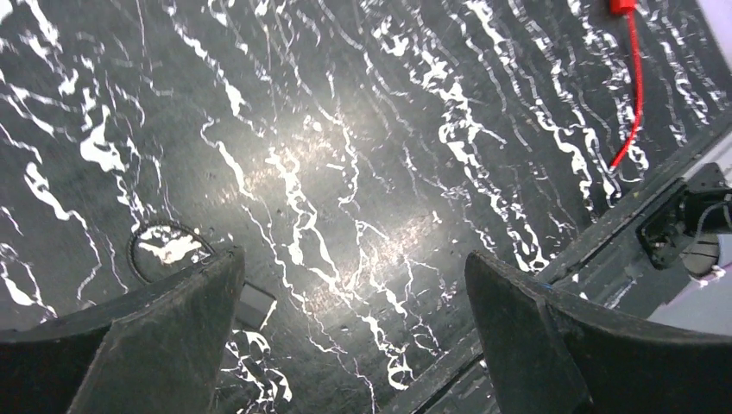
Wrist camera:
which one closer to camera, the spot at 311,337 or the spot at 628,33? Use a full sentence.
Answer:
Between the spot at 311,337 and the spot at 628,33, the one more in the foreground is the spot at 311,337.
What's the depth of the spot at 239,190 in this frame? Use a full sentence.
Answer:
From the look of it, the spot at 239,190 is 35.6 cm from the camera.
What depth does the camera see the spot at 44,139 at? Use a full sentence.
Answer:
Looking through the camera, the spot at 44,139 is about 31.1 cm away.
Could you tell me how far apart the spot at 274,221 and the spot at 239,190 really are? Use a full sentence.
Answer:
A straight line from the spot at 274,221 to the spot at 239,190 would be 4.5 cm long.
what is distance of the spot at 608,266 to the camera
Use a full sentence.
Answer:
The spot at 608,266 lies at roughly 49.4 cm from the camera.
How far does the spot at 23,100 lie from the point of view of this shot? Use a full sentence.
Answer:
In this image, the depth of the spot at 23,100 is roughly 30.8 cm.
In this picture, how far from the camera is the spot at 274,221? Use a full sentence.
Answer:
The estimated depth of the spot at 274,221 from the camera is 36.4 cm.
